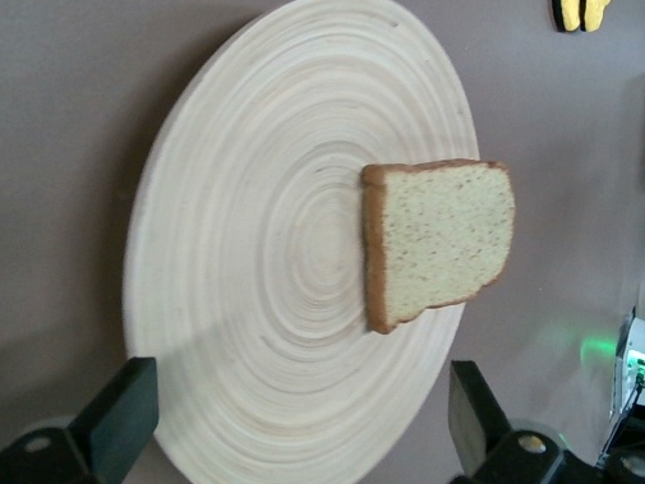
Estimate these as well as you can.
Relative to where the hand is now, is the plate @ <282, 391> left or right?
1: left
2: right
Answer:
1
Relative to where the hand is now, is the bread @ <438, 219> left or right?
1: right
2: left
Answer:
1
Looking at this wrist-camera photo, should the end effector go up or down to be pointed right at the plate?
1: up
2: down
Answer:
2
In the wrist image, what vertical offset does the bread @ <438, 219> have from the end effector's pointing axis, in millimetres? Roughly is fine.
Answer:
Up: 20 millimeters
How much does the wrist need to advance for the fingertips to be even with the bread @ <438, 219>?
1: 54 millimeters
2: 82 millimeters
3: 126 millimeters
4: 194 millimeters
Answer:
4
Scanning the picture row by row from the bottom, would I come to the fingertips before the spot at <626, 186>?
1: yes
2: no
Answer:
1
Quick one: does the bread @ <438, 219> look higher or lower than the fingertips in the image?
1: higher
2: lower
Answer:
1
